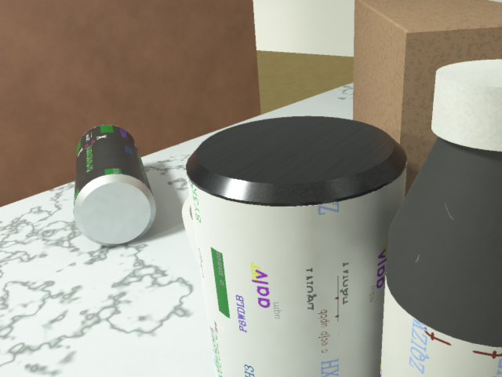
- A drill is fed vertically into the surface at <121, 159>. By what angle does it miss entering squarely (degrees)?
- 23°
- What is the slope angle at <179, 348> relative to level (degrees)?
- 0°
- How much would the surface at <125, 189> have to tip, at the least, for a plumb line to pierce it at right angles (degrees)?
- 90°
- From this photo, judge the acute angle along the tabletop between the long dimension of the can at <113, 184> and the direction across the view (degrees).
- 72°
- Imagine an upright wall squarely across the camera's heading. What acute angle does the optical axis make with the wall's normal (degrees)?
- 25°
